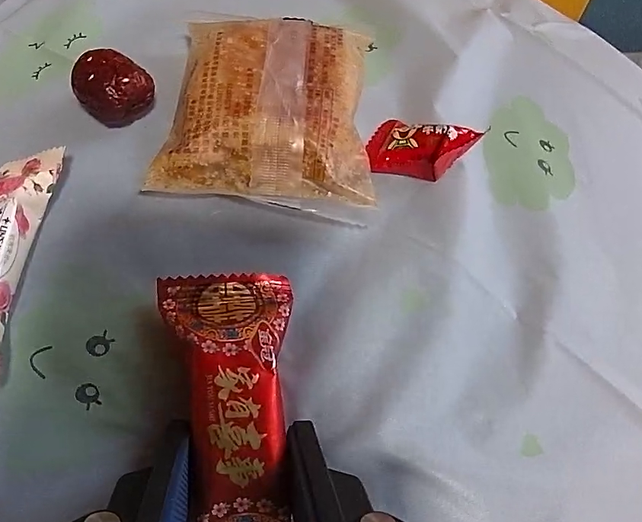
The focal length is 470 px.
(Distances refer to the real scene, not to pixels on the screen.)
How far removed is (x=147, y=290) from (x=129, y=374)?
25 millimetres

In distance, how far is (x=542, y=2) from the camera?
0.249 metres

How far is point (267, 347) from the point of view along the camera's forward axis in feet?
0.374

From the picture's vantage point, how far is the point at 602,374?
0.139m

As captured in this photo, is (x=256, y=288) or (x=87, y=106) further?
(x=87, y=106)

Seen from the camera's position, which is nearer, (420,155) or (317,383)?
(317,383)

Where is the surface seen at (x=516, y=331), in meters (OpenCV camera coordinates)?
(0.064, 0.021, 0.141)

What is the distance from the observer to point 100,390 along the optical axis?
11.3cm

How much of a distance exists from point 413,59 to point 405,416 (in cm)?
14.6

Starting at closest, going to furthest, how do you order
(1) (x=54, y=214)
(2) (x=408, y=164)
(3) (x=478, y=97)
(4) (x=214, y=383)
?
(4) (x=214, y=383)
(1) (x=54, y=214)
(2) (x=408, y=164)
(3) (x=478, y=97)

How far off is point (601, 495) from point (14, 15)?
0.318 metres

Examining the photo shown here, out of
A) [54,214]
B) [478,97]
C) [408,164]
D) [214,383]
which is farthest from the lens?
[478,97]

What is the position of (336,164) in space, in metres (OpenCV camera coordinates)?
(0.005, -0.030, 0.144)

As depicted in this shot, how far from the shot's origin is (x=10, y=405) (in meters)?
0.106

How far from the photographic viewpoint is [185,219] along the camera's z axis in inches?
5.54

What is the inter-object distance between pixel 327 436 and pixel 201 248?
6.6 cm

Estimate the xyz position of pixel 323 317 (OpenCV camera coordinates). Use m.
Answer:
(0.001, 0.016, 0.133)

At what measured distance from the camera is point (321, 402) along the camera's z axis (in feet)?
0.400

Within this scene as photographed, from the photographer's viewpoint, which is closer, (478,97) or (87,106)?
(87,106)

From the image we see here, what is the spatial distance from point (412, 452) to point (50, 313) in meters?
0.111

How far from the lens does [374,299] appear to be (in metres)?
0.138

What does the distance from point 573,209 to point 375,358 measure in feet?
0.353

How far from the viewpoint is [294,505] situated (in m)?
0.093
